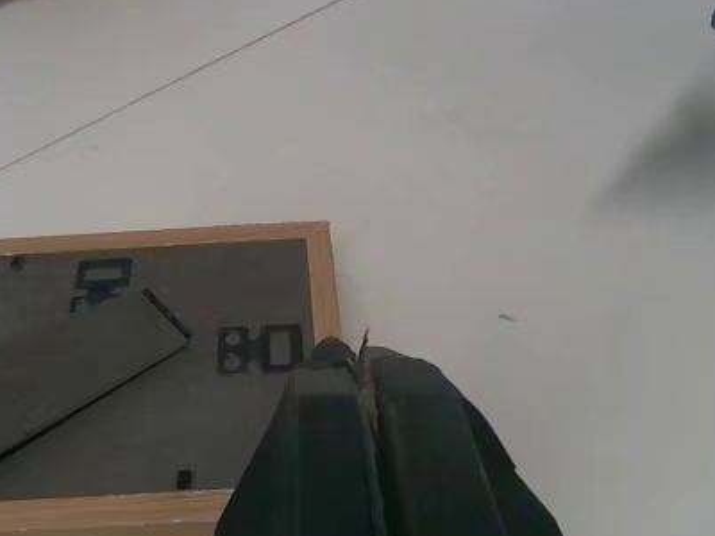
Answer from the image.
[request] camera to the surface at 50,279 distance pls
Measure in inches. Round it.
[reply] The depth is 10 inches.
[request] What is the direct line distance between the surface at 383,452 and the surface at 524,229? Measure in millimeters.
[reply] Straight line: 239 millimeters.
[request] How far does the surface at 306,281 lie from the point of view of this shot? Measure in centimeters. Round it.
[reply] The surface at 306,281 sits about 25 centimeters away.
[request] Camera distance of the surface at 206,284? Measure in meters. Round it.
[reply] Close to 0.24 meters.
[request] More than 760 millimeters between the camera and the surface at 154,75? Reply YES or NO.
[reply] NO
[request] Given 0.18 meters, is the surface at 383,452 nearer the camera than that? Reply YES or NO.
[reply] YES
